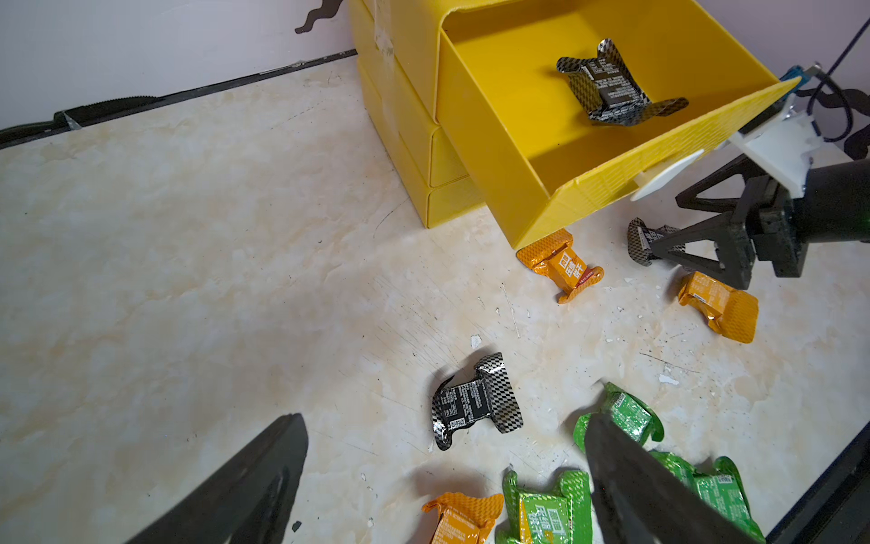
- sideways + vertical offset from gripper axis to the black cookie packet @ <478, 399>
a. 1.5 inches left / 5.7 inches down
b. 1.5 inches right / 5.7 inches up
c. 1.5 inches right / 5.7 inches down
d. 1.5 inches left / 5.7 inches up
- c. 1.5 inches right / 5.7 inches down
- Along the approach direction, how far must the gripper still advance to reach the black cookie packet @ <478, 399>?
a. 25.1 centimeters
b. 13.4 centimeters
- b. 13.4 centimeters
